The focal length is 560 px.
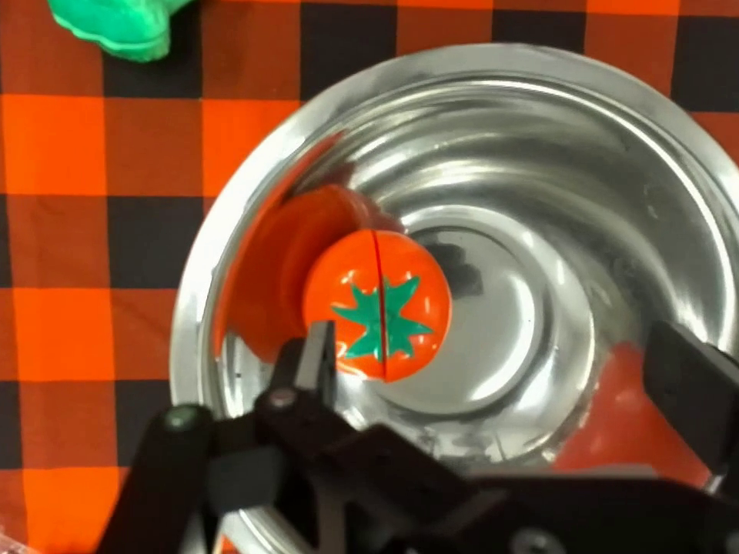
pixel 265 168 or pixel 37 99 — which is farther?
pixel 37 99

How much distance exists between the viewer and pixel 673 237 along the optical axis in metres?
0.191

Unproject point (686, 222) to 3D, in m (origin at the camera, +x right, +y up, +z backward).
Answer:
(0.105, 0.018, -0.186)

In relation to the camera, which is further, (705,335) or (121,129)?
(121,129)

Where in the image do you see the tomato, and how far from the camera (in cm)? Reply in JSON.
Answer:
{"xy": [382, 305], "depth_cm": 21.3}

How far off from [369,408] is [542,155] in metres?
0.126

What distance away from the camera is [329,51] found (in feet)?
0.777

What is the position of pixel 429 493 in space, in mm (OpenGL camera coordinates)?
(9, -32, -84)

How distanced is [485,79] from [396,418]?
14.5cm

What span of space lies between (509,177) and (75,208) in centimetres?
18.0

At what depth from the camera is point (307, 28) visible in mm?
235

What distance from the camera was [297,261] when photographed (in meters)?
0.217

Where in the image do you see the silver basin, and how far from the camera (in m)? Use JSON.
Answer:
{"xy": [581, 146], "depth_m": 0.191}

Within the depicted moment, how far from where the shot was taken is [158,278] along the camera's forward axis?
0.809 feet

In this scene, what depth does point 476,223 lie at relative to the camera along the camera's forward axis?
237 millimetres

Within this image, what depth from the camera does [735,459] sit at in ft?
0.301

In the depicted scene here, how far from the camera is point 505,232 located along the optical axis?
0.778 feet

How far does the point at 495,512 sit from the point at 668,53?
237mm

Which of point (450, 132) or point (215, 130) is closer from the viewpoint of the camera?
point (450, 132)
